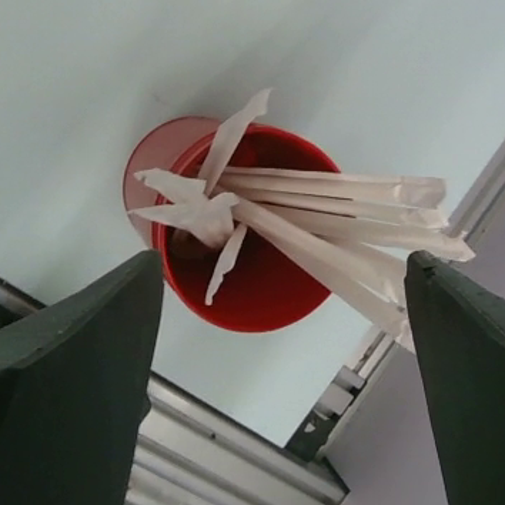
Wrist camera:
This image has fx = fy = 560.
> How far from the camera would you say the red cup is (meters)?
0.323
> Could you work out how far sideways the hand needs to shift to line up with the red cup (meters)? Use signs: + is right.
-0.010
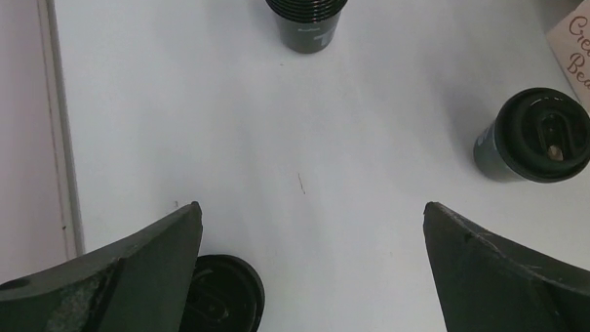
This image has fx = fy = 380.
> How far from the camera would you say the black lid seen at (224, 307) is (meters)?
0.340
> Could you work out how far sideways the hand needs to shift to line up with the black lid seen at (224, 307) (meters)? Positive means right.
-0.079
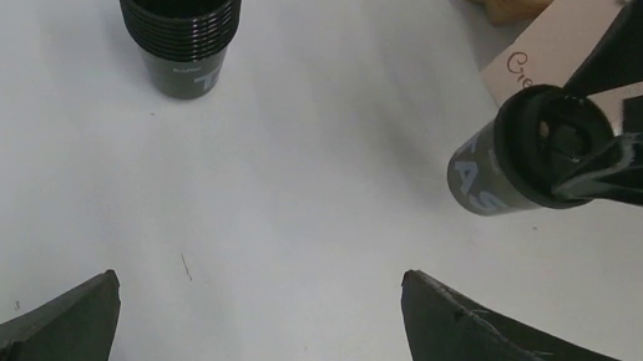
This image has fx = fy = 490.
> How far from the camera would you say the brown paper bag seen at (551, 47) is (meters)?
0.419
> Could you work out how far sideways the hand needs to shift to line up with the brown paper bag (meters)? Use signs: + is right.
+0.253
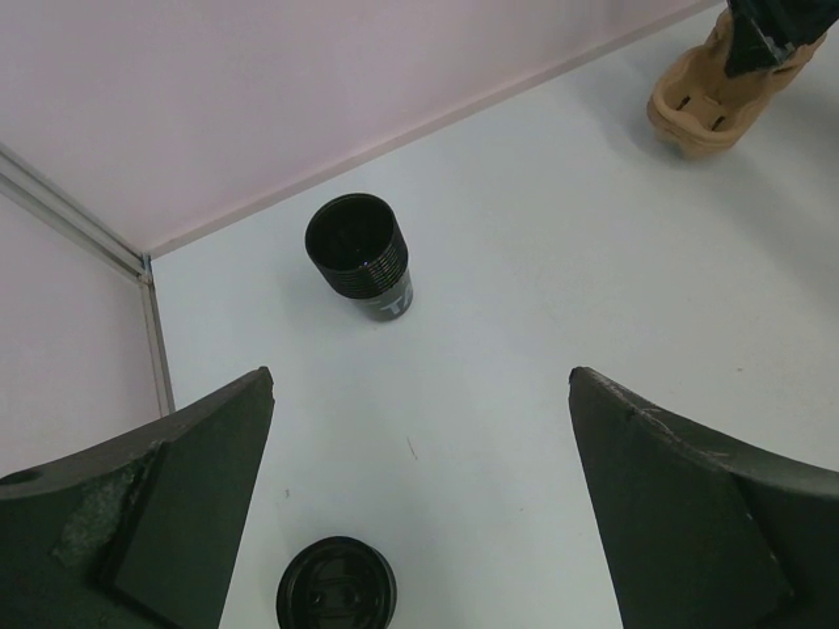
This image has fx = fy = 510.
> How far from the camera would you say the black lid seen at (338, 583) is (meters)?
0.425
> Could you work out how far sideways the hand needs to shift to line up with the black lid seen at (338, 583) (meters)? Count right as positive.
-0.069
